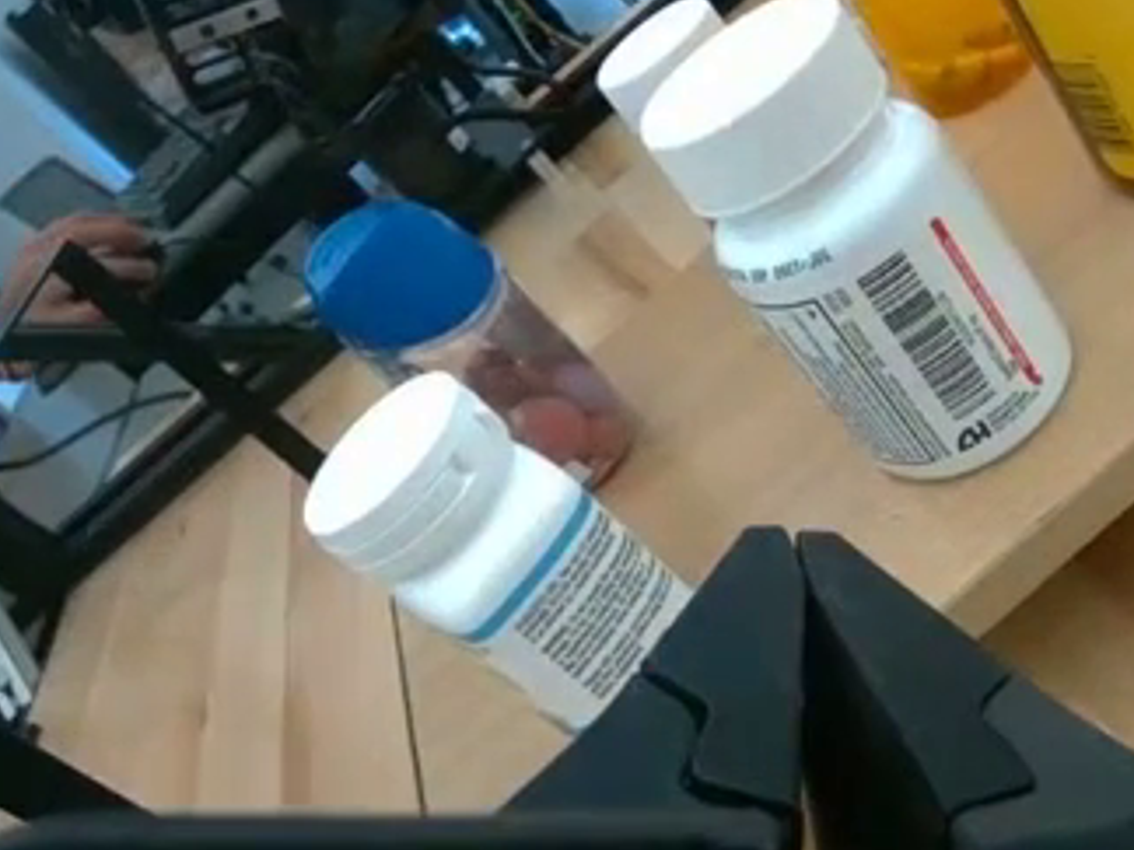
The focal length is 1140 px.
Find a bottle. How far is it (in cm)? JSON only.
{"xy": [869, 264], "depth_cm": 21.1}
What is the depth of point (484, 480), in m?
0.207
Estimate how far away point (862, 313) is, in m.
0.217
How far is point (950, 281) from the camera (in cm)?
21.6
